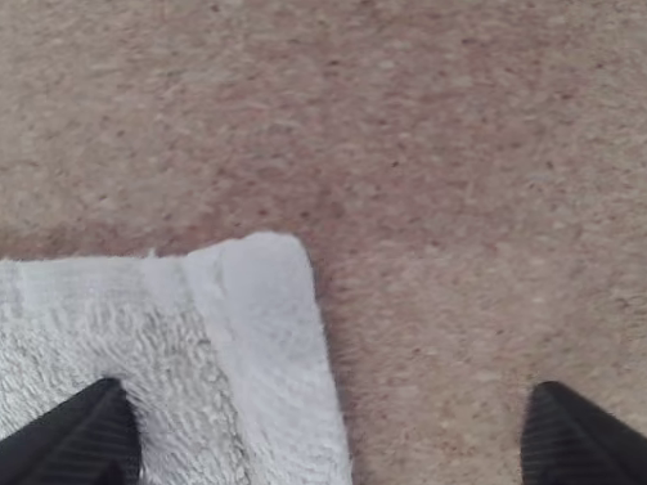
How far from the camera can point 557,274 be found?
3.96 inches

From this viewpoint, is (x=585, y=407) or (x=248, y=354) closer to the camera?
(x=585, y=407)

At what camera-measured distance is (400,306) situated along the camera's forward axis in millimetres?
102

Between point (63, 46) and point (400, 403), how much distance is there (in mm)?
75

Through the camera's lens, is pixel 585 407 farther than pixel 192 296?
No

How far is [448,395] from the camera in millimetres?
104

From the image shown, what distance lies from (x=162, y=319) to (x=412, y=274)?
0.037m

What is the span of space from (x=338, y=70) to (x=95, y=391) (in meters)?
0.056

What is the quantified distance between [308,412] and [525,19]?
67 mm

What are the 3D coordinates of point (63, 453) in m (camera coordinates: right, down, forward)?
(-0.031, 0.025, 0.075)

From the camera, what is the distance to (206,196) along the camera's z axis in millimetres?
101

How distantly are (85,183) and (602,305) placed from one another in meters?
0.081

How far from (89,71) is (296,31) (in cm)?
3.2

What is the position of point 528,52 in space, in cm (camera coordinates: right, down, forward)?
(2.9, -2.8, 9.6)

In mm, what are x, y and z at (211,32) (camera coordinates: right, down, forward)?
(-16, -30, 97)

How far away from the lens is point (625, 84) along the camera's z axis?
0.096 m

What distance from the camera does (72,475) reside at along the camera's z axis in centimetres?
7.8

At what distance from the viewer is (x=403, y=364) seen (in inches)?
4.08

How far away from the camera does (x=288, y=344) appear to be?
0.101 meters

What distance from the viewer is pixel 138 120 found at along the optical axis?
0.327ft
